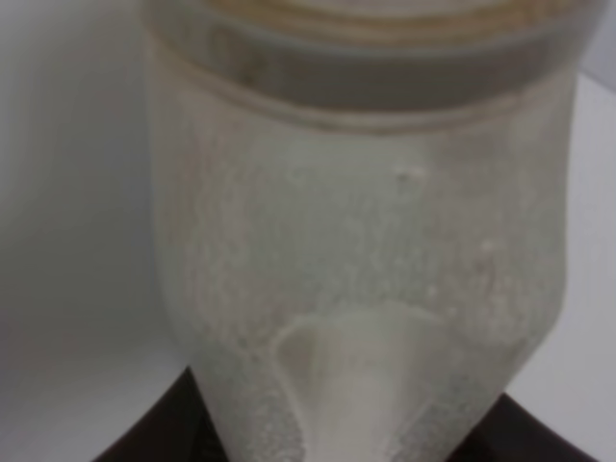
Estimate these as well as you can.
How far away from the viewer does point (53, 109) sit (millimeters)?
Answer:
I'd say 211 millimeters.
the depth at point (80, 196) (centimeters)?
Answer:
Depth: 20.3 centimeters.
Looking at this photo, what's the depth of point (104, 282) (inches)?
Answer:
7.7 inches from the camera.
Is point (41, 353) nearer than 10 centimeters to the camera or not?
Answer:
no
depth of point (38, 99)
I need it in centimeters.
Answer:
Close to 21.1 centimeters.
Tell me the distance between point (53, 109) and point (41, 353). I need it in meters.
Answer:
~0.087 meters
